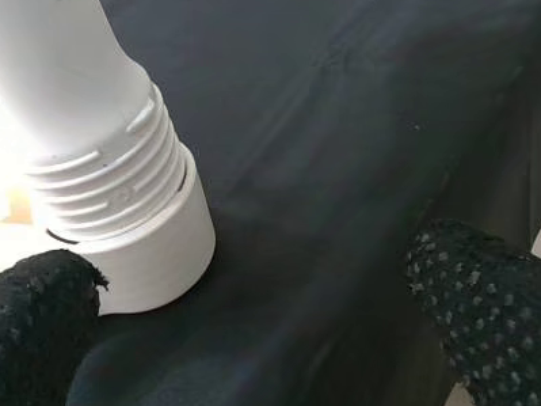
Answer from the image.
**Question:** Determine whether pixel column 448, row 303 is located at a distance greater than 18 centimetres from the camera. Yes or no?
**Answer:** no

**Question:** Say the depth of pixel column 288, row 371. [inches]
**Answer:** 7.1 inches, roughly.

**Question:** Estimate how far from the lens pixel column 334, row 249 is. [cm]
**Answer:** 20.7 centimetres.

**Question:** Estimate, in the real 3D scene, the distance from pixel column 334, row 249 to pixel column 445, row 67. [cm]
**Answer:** ~11.8 centimetres

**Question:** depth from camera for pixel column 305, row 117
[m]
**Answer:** 0.263 metres.

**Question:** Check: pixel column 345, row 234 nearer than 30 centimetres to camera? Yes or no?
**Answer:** yes

